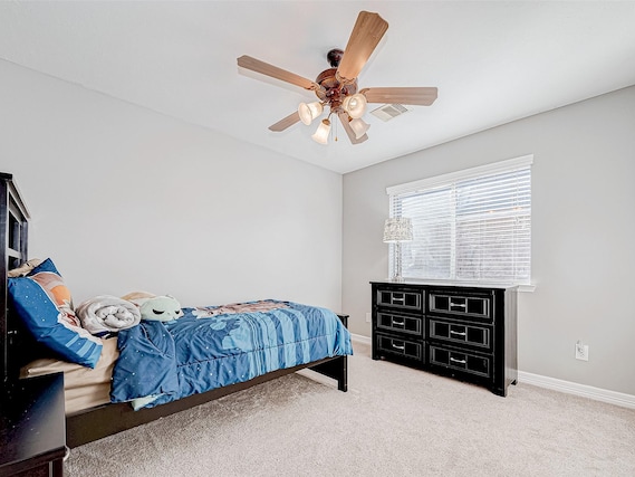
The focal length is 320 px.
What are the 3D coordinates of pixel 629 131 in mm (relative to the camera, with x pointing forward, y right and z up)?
(2503, 2438, 836)

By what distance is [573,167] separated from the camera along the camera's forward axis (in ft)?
9.07

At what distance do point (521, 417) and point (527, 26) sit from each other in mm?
2525

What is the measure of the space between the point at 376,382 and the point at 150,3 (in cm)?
314

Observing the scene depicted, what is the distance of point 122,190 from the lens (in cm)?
278

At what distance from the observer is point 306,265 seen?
4.32 metres

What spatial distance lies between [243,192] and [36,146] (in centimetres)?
180

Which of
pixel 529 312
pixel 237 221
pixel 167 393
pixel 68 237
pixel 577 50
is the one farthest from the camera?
pixel 237 221

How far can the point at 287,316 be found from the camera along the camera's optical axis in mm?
2433

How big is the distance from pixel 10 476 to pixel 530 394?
3.21m

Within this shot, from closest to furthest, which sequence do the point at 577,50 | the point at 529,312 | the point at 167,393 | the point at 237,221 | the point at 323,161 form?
the point at 167,393, the point at 577,50, the point at 529,312, the point at 237,221, the point at 323,161

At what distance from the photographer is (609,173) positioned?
258 centimetres

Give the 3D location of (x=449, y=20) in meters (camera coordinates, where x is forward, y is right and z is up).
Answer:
(1.85, 0.76, 1.26)

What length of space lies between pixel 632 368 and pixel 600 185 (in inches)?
56.0

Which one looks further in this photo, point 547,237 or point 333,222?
point 333,222

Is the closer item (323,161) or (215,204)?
(215,204)

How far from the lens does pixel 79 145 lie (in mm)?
2569

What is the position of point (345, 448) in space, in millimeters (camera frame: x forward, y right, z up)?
(1831, 159, -1200)

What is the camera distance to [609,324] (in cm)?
254

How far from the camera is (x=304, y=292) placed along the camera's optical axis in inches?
168

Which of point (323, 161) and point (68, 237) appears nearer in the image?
point (68, 237)

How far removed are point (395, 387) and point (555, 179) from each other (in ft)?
7.60

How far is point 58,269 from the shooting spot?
2.44 m
